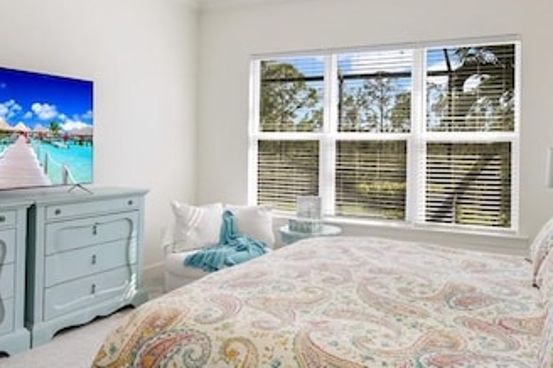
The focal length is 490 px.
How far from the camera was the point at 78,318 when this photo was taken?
3552mm

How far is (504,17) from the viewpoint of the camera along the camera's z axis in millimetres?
3615

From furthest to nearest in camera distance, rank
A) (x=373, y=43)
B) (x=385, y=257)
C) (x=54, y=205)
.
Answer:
1. (x=373, y=43)
2. (x=54, y=205)
3. (x=385, y=257)

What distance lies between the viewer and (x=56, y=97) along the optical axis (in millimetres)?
3540

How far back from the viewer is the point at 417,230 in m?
4.13

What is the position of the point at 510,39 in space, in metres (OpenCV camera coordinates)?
(1.86, -1.14, 3.62)

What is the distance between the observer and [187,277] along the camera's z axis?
3854 mm

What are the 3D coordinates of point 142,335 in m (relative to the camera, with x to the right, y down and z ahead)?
(-0.44, 0.50, 1.72)

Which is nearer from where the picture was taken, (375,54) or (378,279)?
(378,279)

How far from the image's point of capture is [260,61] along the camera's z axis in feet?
15.8

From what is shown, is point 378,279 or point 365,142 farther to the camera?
point 365,142

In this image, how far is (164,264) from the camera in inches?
169

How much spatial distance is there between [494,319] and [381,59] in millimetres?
2968

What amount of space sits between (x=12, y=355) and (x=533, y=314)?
2922 millimetres

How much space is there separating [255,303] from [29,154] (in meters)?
2.26

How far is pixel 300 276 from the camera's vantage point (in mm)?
2237

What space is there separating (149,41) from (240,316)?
3484 mm

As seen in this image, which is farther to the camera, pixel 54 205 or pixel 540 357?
pixel 54 205

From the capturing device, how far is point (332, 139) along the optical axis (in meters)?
4.53

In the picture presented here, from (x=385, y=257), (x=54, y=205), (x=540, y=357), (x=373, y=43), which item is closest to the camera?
(x=540, y=357)

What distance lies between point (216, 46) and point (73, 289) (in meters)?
2.69

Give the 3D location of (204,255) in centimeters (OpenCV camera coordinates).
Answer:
(-53, 53, 382)

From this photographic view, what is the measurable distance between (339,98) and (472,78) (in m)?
1.21
